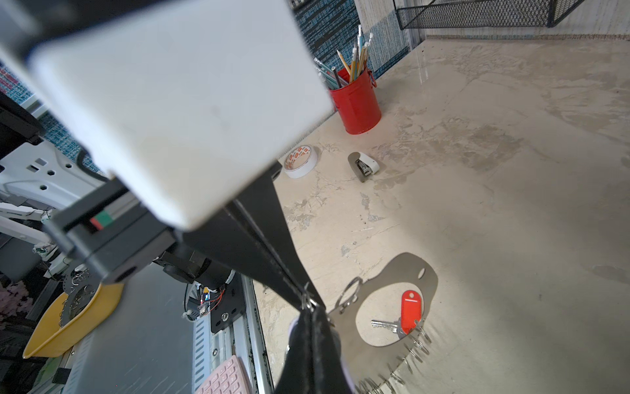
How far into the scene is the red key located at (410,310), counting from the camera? roughly 27.2 centimetres
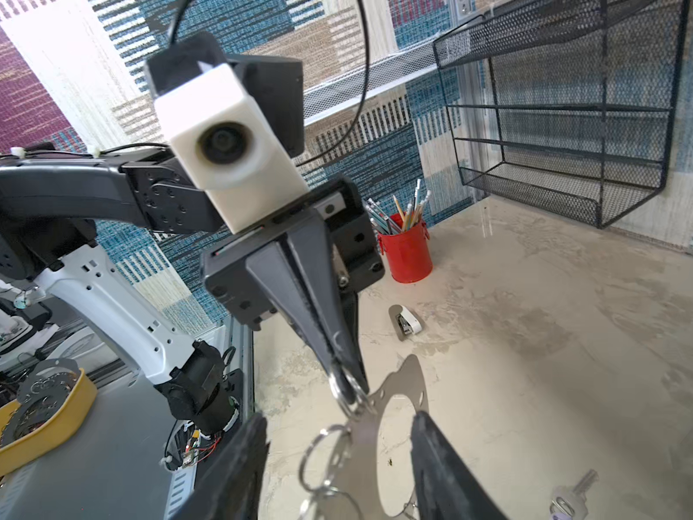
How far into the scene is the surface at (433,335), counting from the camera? roughly 50.0 centimetres
